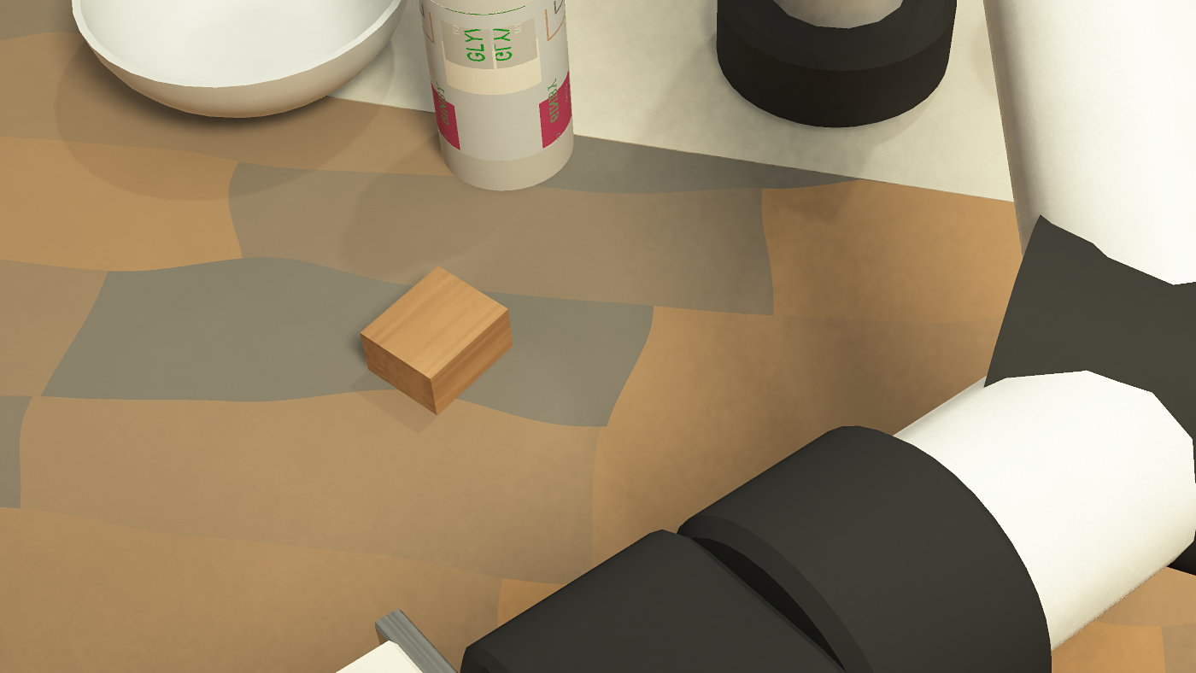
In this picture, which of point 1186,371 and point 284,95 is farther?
point 284,95

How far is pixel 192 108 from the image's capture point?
2.051 ft

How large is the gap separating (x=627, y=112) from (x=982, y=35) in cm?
14.2

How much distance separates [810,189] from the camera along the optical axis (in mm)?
623

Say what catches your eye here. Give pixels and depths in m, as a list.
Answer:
- block [436, 339]: 0.559 m

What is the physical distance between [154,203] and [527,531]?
201 mm

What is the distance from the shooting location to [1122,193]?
13.81 inches

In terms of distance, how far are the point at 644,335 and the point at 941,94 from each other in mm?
160

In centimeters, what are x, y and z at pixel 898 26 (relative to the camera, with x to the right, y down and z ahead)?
(10.7, -11.1, 62.4)

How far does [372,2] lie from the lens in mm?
679

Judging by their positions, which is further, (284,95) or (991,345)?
(284,95)

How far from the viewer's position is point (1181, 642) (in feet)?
1.64

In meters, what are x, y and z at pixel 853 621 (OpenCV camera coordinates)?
(0.043, 0.048, 0.295)

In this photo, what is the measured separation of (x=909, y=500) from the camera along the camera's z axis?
309mm

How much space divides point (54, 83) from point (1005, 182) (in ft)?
1.19

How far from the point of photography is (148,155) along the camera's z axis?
64.8cm

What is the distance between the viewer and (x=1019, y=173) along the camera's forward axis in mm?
372

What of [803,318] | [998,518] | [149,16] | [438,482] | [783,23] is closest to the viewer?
[998,518]
